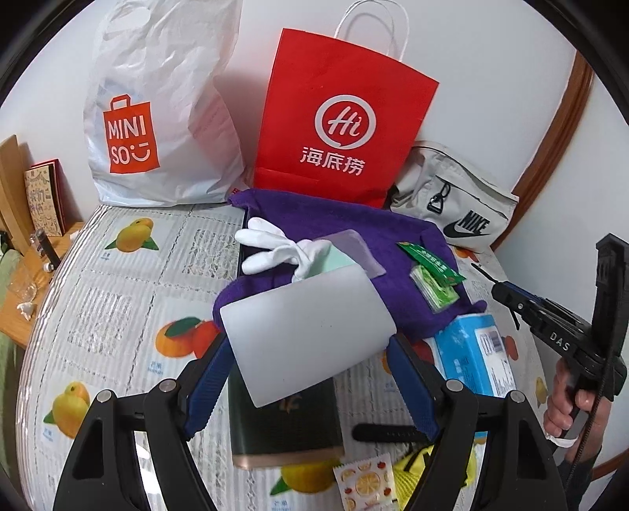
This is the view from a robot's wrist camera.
> If the orange sign shifted slightly left in the frame, would the horizontal distance between the orange sign and the white glove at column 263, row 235 shrink?
no
> If you moved straight from the lens to each object at the same pace, which trip, to the orange sign or the white foam block at column 293, row 336, would be slower?
the orange sign
> Would the white foam block at column 293, row 336 need a longer hook than the white glove to pull it in to the camera?
no
> As a shutter curtain closes across the frame starting from the right, which is hidden last, the white foam block at column 293, row 336 or the orange sign?
the orange sign
